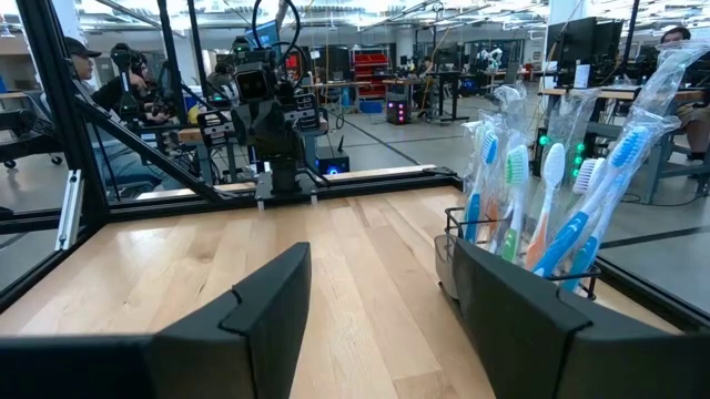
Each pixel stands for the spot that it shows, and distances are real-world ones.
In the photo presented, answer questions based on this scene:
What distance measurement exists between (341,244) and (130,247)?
0.34 m

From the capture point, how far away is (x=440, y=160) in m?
3.80

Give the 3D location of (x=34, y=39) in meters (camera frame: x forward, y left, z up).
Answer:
(0.571, 0.509, 0.251)

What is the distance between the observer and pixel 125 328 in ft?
1.27

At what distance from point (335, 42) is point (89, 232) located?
4.88 m

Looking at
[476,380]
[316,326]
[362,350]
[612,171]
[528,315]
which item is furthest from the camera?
[316,326]

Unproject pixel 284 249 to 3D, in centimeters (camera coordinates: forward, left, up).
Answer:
(55.0, 10.5, -8.2)

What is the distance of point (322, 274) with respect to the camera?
477 millimetres

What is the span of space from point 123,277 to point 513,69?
18.138ft

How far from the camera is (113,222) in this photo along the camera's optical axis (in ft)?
2.27

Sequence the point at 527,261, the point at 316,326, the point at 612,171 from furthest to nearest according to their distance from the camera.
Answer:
1. the point at 316,326
2. the point at 527,261
3. the point at 612,171

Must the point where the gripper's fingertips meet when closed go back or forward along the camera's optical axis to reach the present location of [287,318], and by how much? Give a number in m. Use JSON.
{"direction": "back", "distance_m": 0.031}

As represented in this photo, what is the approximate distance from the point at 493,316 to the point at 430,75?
218.79 inches

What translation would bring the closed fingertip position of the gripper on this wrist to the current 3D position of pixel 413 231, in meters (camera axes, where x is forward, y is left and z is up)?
(0.479, -0.087, -0.038)

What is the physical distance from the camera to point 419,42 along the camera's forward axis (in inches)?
202.91

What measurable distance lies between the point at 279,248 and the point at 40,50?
1.655 ft

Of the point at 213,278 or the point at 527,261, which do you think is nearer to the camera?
the point at 527,261

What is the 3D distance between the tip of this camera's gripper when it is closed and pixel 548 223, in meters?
0.21

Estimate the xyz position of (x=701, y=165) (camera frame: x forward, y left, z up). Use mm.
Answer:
(2795, -2726, 238)

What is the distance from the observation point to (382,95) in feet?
18.07

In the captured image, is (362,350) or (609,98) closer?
(362,350)

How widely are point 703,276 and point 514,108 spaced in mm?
2340

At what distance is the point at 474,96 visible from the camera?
5639mm

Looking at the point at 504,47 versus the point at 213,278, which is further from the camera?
the point at 504,47

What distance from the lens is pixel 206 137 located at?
1.837 ft

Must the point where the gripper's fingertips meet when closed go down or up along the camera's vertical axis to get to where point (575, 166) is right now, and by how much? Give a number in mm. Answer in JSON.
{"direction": "up", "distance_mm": 41}

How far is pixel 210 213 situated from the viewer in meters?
0.71
